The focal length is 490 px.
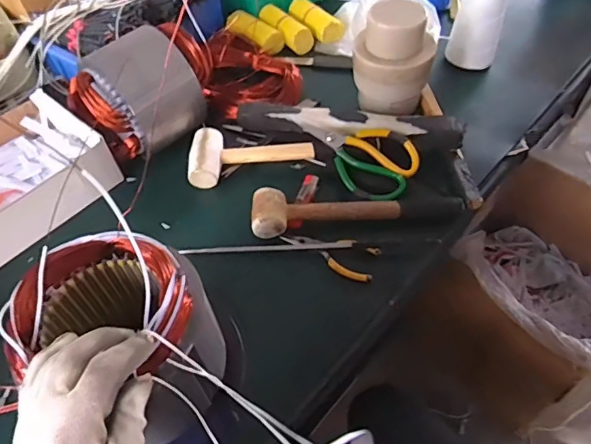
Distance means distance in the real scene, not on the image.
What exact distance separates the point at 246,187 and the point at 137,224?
0.523 feet

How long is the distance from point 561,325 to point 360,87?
79.3cm

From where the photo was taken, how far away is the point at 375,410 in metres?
0.759

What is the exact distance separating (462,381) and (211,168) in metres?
0.926

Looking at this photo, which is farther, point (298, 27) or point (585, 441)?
point (298, 27)

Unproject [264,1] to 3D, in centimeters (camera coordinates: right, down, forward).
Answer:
(-5.8, -41.8, 91.0)

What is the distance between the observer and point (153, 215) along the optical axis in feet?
2.192

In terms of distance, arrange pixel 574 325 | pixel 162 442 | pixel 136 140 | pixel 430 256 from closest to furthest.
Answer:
1. pixel 162 442
2. pixel 430 256
3. pixel 136 140
4. pixel 574 325

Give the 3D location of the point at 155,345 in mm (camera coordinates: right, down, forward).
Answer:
(-100, 88, 347)

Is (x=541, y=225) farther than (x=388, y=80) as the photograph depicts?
Yes

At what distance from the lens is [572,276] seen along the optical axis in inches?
46.84

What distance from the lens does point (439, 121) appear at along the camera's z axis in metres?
0.652

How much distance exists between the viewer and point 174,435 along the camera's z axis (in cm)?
47.1

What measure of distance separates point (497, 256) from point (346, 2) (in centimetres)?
69.8

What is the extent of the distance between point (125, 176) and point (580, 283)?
1071 mm

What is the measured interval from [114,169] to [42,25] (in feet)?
1.058

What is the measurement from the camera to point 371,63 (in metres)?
0.660

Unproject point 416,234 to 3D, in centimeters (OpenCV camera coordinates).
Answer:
(14.5, 1.5, 58.4)

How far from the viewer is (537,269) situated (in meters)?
1.160

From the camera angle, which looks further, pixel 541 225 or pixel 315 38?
pixel 541 225

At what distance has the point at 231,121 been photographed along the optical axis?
0.759m

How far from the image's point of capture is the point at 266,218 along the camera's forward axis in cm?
58.5

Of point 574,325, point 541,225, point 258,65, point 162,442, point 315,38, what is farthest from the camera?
point 541,225
